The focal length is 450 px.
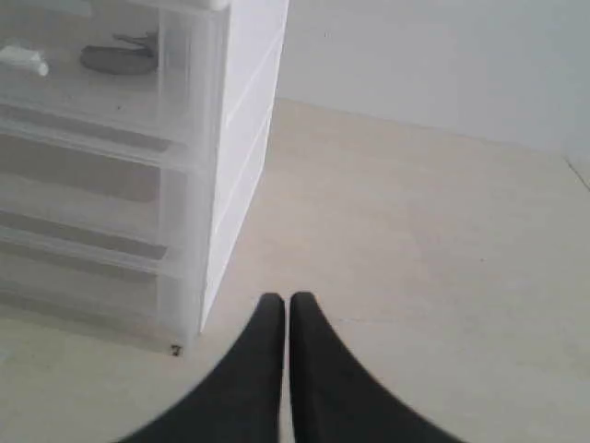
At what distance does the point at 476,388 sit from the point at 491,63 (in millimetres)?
447

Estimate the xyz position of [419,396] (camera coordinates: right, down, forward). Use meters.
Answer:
(0.083, 0.128, 0.302)

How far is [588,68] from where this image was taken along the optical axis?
0.596 m

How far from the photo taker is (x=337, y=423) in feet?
0.208

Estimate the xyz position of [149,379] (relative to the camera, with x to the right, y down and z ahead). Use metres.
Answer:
(-0.087, 0.108, 0.278)

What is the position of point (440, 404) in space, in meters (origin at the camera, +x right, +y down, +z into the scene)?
(0.096, 0.132, 0.300)

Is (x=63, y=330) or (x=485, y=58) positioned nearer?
(x=63, y=330)

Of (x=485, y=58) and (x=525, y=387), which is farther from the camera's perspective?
(x=485, y=58)

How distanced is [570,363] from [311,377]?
0.355 m

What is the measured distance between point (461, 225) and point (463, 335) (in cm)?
15.5

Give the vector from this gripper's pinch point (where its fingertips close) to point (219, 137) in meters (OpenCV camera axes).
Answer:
(-0.036, -0.064, 0.105)

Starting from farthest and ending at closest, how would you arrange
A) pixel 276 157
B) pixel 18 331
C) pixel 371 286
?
pixel 276 157
pixel 371 286
pixel 18 331

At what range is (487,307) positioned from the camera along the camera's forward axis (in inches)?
15.07

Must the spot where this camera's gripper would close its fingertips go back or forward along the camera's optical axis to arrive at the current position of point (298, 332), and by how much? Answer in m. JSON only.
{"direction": "back", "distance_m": 0.025}

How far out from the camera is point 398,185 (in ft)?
1.708

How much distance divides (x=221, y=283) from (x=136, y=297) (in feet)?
0.202

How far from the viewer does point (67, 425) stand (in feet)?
0.817

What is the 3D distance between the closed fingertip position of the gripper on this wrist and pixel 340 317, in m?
0.233

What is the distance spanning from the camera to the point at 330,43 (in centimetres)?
61.3

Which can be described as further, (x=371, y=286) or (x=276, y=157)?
(x=276, y=157)

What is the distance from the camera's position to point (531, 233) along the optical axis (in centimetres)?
49.0

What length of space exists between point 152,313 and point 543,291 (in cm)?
33.9

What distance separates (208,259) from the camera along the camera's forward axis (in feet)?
0.885

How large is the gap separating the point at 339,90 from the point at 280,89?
3.35 inches

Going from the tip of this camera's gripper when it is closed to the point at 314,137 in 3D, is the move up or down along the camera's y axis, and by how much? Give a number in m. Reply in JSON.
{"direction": "up", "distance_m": 0.116}

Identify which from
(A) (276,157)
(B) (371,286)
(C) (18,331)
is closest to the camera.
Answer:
(C) (18,331)

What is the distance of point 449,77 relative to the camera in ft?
2.039
